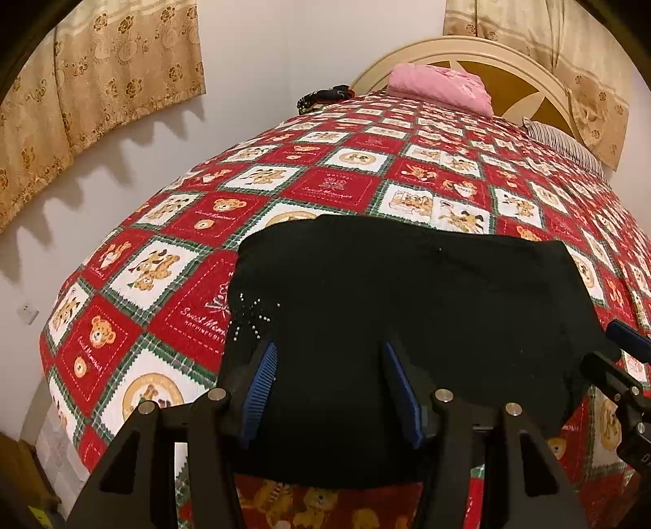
quick q: the spot at pixel (328, 467) farther from cam than the spot at pixel (381, 138)? Reply YES or NO.

NO

how far between the spot at pixel (456, 108) and the spot at pixel (460, 259)
Answer in metres. Leave out the unit.

1.215

Please compare the spot at pixel (484, 378) and the spot at pixel (460, 259) and say which is nearer to the camera.

spot at pixel (484, 378)

